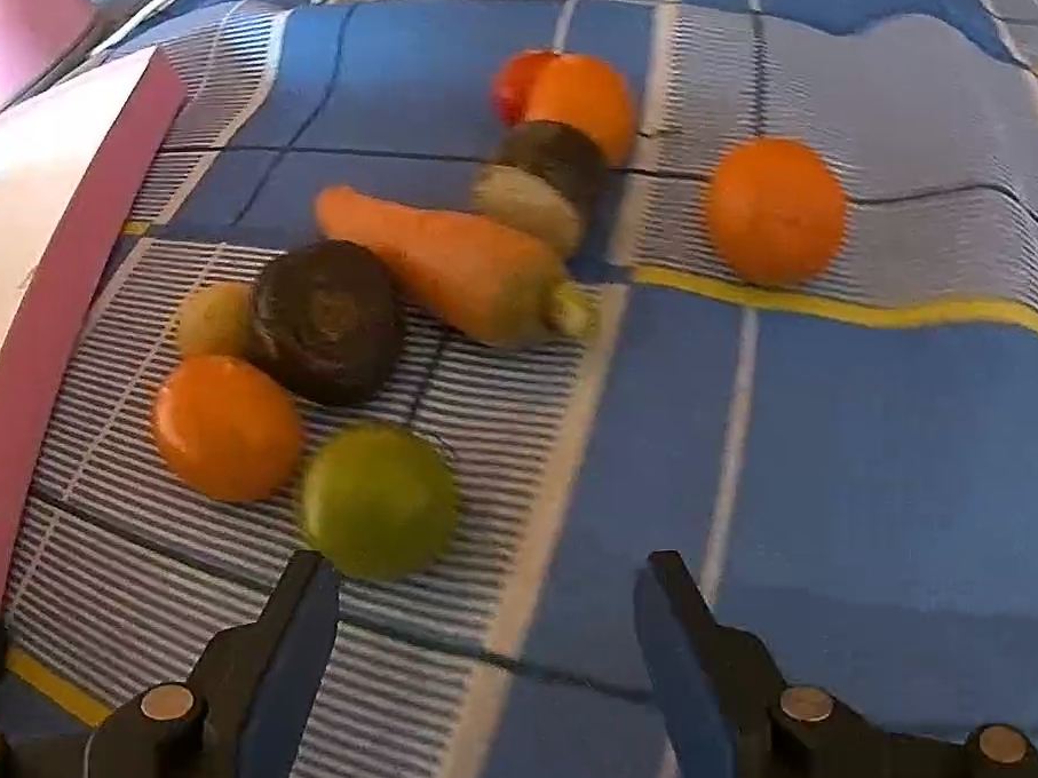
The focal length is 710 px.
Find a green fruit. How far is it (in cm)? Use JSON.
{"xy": [378, 500], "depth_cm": 13.3}
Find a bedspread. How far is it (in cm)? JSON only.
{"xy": [957, 494], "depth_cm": 13.1}
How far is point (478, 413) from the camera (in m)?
0.17
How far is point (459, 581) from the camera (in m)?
0.14
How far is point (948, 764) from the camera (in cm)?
6.1
